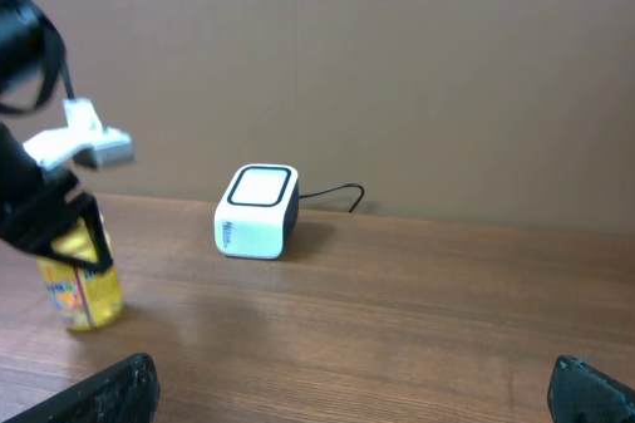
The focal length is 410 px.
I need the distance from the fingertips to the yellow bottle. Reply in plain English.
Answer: Distance from the claw tips to the yellow bottle is estimated at 37.5 cm.
